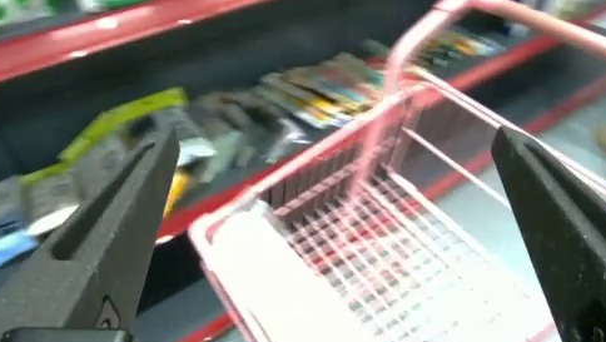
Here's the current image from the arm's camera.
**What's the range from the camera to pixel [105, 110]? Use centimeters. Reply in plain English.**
From where the picture was taken, pixel [105, 110] is about 89.8 centimeters away.

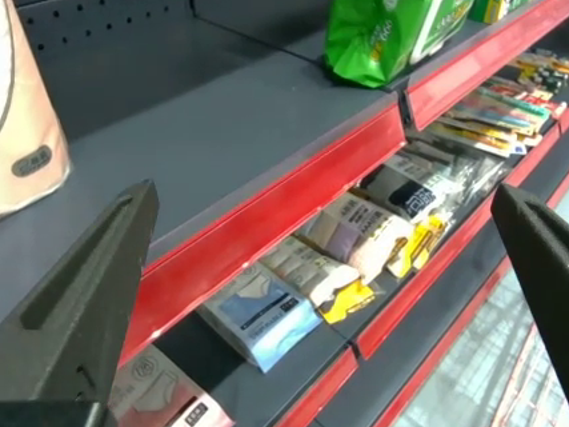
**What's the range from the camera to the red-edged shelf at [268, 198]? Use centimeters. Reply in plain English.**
From where the picture was taken, the red-edged shelf at [268, 198] is about 30.8 centimeters away.

